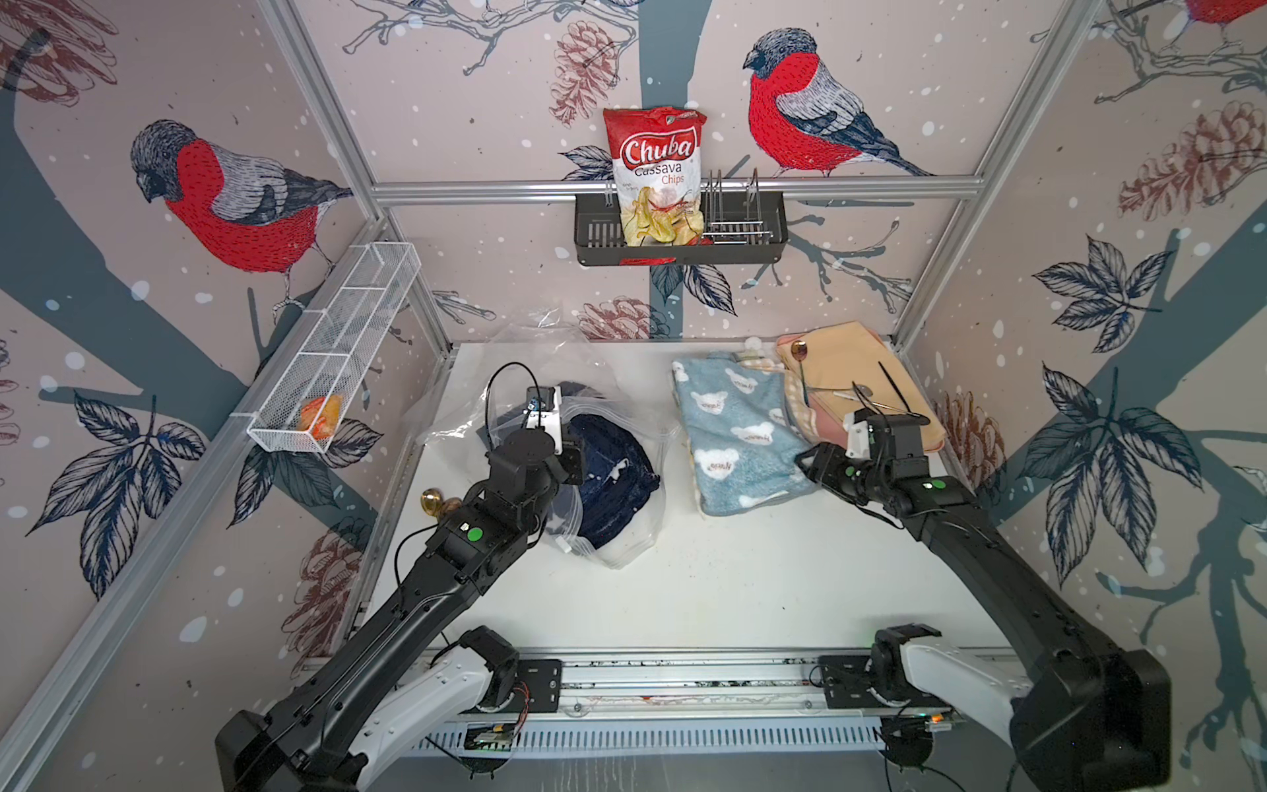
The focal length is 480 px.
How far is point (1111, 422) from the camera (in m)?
0.714
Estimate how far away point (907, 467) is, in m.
0.635
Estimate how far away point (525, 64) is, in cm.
81.0
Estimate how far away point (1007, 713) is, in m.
0.467
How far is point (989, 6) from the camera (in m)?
0.750
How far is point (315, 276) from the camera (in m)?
0.849
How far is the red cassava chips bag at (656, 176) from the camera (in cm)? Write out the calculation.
Actual size: about 23.8 cm
Edge pixels: (654, 105), (659, 246)
Apparent size = sqrt((659 - 654)^2 + (246 - 105)^2) = 141 px
Distance = focal length * actual size / apparent size = 480 * 23.8 / 141 = 81.0 cm
